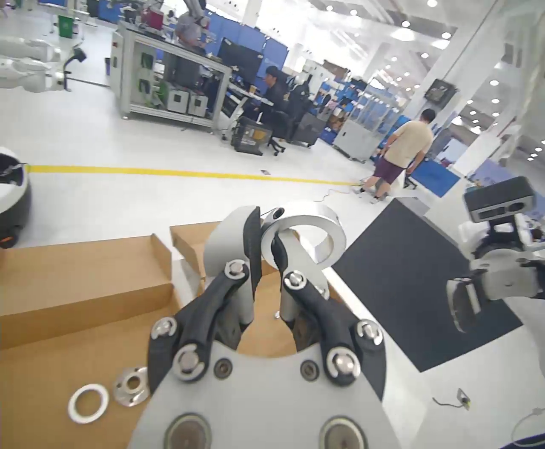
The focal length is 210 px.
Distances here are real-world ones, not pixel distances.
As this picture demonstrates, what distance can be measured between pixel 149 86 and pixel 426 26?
21.427 ft

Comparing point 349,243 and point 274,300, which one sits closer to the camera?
point 274,300

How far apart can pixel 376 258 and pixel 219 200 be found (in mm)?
1425

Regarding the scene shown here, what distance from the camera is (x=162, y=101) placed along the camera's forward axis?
8.427ft

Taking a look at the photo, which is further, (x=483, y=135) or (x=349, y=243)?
(x=483, y=135)

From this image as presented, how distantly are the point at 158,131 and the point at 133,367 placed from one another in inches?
109.90

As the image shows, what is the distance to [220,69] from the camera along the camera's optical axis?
2.54 meters

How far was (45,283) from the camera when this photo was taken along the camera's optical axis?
13.51 inches

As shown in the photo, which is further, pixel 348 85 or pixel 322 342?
pixel 348 85

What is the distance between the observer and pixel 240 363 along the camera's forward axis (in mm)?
60

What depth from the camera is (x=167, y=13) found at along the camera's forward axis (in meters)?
2.56

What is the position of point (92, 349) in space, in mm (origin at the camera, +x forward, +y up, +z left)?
(310, -199, 282)

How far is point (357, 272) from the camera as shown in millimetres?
1264

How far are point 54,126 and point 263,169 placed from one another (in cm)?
227.4

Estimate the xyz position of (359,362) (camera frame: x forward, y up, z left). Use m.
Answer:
(0.065, -0.045, -0.031)

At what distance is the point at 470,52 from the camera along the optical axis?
3.59 metres

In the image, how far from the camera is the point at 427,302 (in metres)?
0.97
